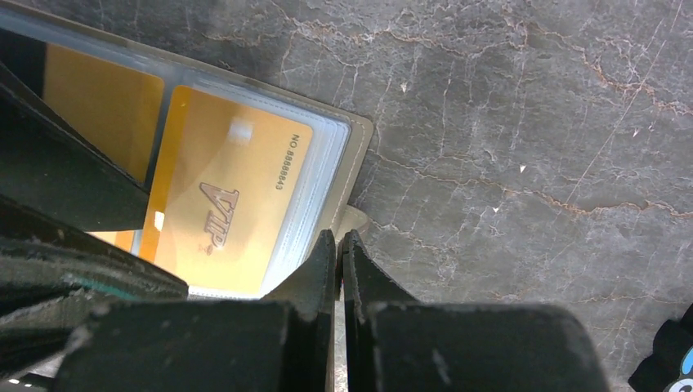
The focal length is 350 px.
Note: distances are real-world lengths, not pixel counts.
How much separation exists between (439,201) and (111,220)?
143mm

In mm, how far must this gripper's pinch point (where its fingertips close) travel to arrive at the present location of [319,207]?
21

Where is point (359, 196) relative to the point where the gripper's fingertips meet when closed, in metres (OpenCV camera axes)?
(0.009, -0.017, 0.022)

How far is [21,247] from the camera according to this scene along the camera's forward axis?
71 mm

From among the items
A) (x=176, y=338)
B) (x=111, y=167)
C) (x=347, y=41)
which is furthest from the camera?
(x=347, y=41)

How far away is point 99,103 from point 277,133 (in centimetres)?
6.6

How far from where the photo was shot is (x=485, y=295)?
0.20m

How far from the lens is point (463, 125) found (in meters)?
0.16

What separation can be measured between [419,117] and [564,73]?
0.07m

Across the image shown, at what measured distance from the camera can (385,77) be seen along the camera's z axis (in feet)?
0.50

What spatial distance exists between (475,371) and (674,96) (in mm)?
208

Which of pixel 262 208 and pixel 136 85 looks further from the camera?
pixel 262 208

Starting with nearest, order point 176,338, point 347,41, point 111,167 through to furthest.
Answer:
point 176,338
point 111,167
point 347,41

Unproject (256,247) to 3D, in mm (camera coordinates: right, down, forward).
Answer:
(-40, 23, 160)

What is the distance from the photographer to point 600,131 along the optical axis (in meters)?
0.17

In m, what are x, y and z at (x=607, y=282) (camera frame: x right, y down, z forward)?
(0.152, 0.049, 0.202)

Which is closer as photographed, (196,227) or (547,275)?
(196,227)

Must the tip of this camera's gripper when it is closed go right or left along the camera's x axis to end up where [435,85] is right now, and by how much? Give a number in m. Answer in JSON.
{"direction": "right", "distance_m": 0.042}

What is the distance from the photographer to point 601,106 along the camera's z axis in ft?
0.54

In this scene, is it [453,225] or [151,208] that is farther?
[453,225]

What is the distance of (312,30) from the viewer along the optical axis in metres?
0.14

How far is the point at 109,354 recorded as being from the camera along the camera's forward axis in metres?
0.03

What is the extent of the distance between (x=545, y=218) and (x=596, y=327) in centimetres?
8.9

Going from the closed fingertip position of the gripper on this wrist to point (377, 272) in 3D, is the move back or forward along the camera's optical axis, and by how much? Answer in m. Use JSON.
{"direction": "back", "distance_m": 0.052}

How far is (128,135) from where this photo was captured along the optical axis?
0.14m

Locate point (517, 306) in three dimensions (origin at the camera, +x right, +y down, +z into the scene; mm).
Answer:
(17, 11, 34)

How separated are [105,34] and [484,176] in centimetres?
17.4
